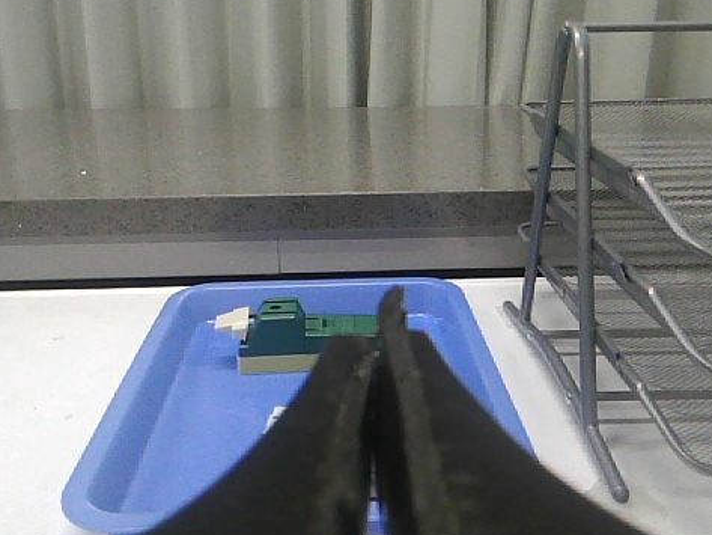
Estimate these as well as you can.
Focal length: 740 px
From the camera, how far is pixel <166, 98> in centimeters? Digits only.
124.7

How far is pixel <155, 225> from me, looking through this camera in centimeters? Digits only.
74.7

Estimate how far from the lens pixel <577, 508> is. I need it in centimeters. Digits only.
6.9

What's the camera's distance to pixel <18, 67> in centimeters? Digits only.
122.7

